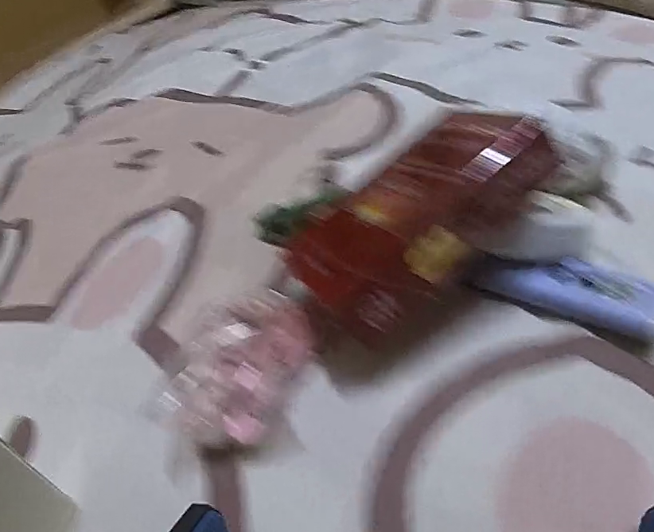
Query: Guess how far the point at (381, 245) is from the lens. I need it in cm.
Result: The point at (381, 245) sits about 14.5cm away.
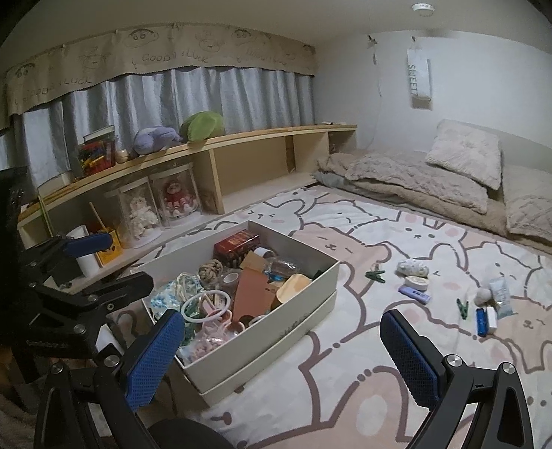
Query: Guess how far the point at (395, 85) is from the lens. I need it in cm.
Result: The point at (395, 85) sits about 104.5cm away.
